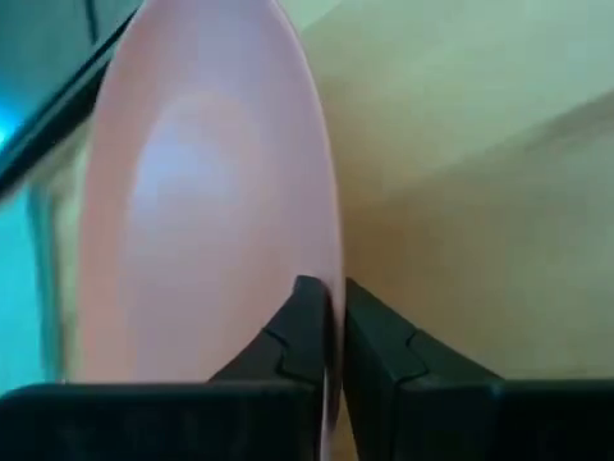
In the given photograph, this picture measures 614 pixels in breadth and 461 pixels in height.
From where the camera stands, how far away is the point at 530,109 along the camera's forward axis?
14.2 centimetres

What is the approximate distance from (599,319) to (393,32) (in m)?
0.129

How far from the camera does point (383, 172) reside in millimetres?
170

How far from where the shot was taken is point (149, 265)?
0.187 meters

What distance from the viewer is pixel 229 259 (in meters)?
0.153

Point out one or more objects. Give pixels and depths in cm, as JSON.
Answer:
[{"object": "pink plate", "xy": [198, 219], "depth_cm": 16.6}]

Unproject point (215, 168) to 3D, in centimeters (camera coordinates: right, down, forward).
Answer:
(-3.5, -2.4, 16.0)

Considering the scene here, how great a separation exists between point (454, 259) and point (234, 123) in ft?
0.308

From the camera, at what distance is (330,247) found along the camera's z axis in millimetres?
98

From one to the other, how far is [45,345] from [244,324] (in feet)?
0.759

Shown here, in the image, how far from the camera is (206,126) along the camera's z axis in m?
0.162

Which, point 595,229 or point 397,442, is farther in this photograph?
point 595,229

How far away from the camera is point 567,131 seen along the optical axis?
0.136 meters

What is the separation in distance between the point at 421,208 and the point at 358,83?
0.061 metres

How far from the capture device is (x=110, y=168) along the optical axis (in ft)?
0.641

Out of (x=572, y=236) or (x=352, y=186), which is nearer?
(x=572, y=236)

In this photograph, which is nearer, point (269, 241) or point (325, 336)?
point (325, 336)

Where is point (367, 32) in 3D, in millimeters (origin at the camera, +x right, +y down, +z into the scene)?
(26, -84, 177)
